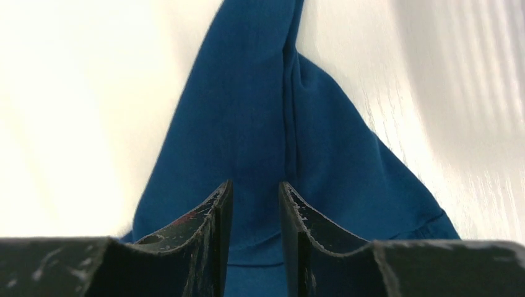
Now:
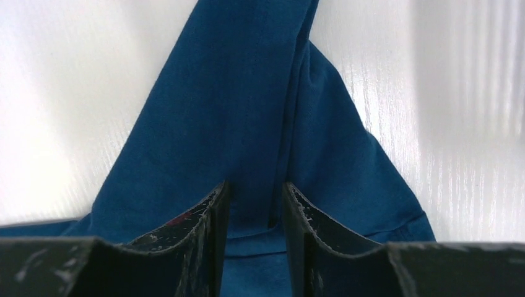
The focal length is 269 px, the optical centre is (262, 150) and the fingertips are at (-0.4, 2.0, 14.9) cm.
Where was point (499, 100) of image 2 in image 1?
[507, 100]
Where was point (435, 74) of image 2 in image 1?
[432, 76]
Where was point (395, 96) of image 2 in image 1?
[395, 98]
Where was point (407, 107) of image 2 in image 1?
[409, 109]
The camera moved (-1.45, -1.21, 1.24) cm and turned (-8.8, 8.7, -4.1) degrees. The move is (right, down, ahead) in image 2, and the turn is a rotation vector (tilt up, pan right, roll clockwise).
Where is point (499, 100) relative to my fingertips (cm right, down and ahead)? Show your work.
Match in image 1: (507, 100)
Lens distortion: small
Without the rotation = (507, 100) rotated by (8.8, -8.7, 4.1) degrees = (451, 79)
Disparity in x = 451 − 499 = -48 px
Pixels from centre = 451 − 262 = 189 px
Depth = (focal length × move right − pixels from centre × move ahead) ÷ disparity = (269 × (-1.45) − 189 × 1.24) ÷ (-48) = (-390.05 − 234.36) ÷ (-48) = -624.41 ÷ (-48) = 13.0 cm
Right of the camera ≈ 11.7 cm
Down from the camera ≈ -2.4 cm
From the fingertips = (right, down, depth) − fingertips = (11.7, -2.4, 13.0) − (-0.4, 2.0, 14.9) = (12.1, -4.4, -1.9) cm
Between the fingers? no
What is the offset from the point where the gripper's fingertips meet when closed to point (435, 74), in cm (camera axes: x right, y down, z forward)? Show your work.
Match in image 1: (432, 76)
Lens distortion: small
Without the rotation = (432, 76) rotated by (8.8, -8.7, 4.1) degrees = (392, 48)
Disparity in x = 392 − 435 = -43 px
Pixels from centre = 392 − 262 = 130 px
Depth = (focal length × move right − pixels from centre × move ahead) ÷ disparity = (269 × (-1.45) − 130 × 1.24) ÷ (-43) = (-390.05 − 161.2) ÷ (-43) = -551.25 ÷ (-43) = 12.8 cm
Right of the camera = (x − centre x) × depth ÷ focal length = (435 − 262) × 12.8 ÷ 269 = 8.2 cm
Down from the camera = (y − centre y) × depth ÷ focal length = (74 − 150) × 12.8 ÷ 269 = -3.6 cm
From the fingertips = (right, down, depth) − fingertips = (8.2, -3.6, 12.8) − (-0.4, 2.0, 14.9) = (8.6, -5.6, -2.1) cm
Between the fingers? no
